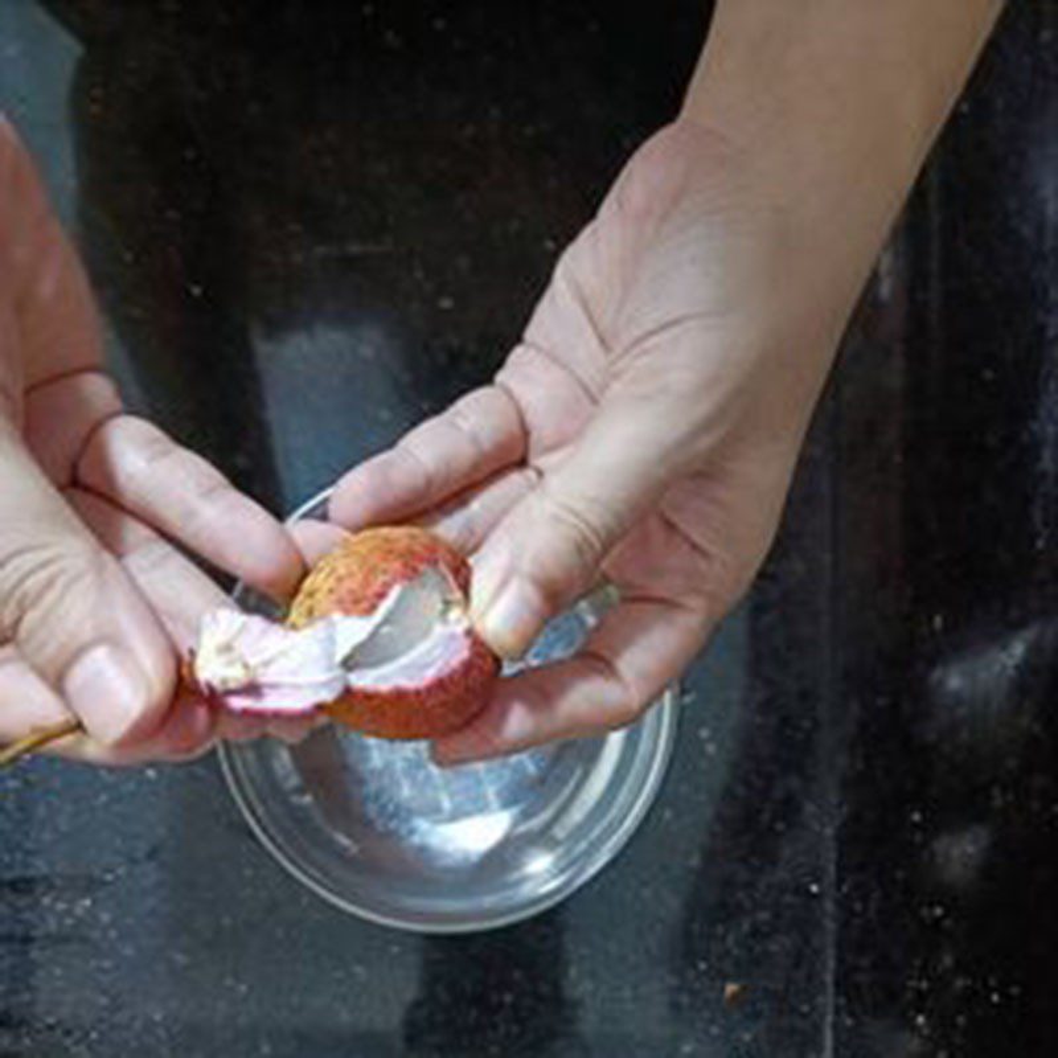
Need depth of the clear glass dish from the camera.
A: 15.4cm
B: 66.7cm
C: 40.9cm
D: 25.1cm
B: 66.7cm
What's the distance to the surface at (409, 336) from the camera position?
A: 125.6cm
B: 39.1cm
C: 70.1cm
C: 70.1cm
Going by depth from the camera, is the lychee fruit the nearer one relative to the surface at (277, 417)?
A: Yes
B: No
A: Yes
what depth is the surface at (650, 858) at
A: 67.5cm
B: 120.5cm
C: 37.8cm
A: 67.5cm
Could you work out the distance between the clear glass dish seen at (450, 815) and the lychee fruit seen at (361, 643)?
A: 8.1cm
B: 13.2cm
B: 13.2cm
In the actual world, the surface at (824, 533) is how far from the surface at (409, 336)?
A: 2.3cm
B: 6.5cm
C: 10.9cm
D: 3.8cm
C: 10.9cm
